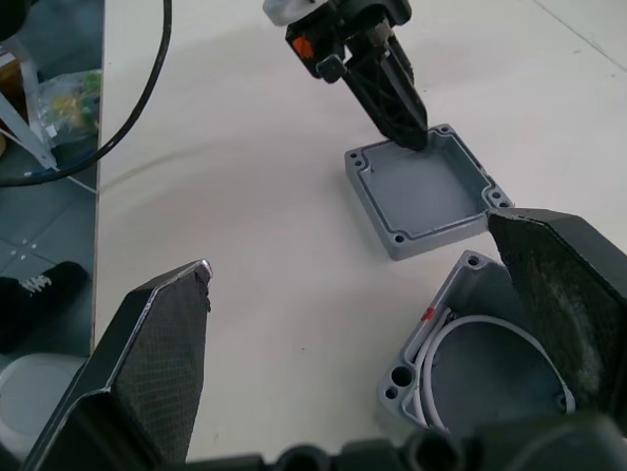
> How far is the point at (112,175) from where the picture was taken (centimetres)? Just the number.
26.7
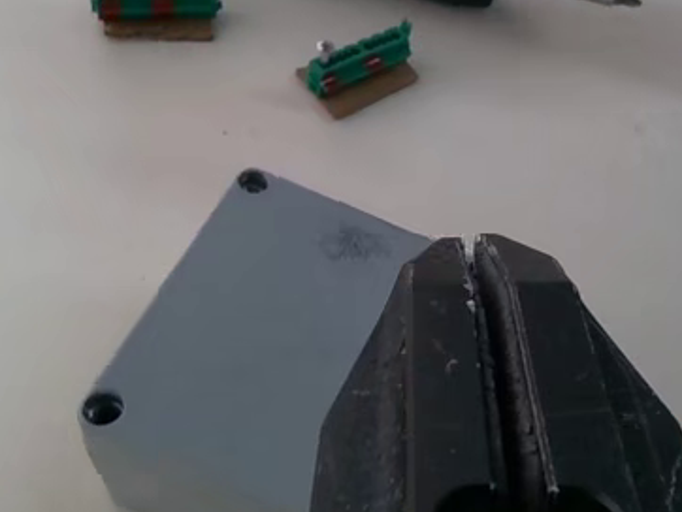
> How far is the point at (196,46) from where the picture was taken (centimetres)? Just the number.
29.3
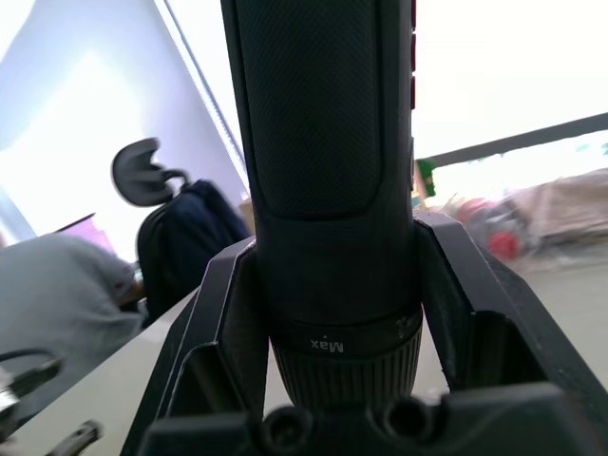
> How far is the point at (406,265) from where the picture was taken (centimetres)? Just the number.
8.0
